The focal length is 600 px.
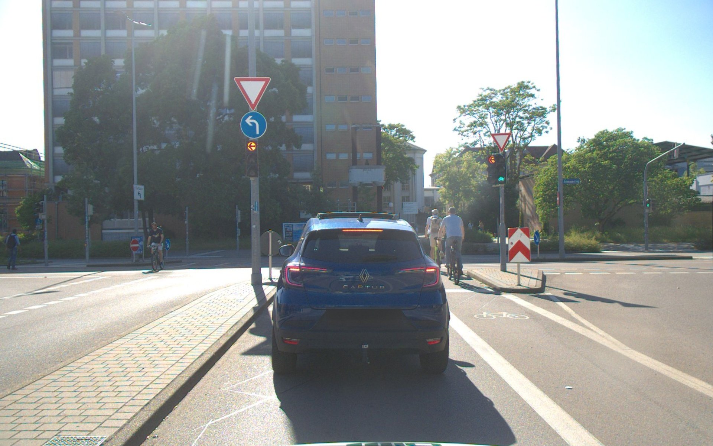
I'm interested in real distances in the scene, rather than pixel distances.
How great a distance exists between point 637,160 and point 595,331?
3851cm

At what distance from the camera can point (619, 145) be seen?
4296 centimetres

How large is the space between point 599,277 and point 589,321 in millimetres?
7149

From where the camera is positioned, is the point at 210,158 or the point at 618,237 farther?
the point at 210,158

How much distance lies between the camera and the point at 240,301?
35.3 ft

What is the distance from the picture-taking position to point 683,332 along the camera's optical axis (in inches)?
333

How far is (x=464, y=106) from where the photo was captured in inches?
2685

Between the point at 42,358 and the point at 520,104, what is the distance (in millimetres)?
66196

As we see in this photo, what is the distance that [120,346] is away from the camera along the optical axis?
683cm

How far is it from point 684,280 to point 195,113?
4307 cm

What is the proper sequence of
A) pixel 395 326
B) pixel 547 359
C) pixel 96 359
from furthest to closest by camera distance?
pixel 547 359 → pixel 96 359 → pixel 395 326

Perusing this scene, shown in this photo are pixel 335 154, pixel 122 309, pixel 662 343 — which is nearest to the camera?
pixel 662 343

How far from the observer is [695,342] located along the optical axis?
7.81 meters

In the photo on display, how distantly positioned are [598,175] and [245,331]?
3836 cm

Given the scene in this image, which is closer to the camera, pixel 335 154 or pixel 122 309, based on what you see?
pixel 122 309

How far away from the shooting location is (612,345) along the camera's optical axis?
7.61 metres

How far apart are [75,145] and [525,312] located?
4994 centimetres

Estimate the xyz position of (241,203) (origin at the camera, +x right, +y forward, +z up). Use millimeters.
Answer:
(-10640, 53019, 1338)

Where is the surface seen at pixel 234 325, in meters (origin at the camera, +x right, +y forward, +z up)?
(-1.74, 8.11, -1.37)

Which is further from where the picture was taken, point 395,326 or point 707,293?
point 707,293

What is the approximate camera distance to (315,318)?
5.57 metres

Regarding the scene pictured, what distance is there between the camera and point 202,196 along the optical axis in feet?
166

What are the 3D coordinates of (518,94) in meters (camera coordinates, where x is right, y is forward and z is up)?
(17.35, 66.36, 13.20)
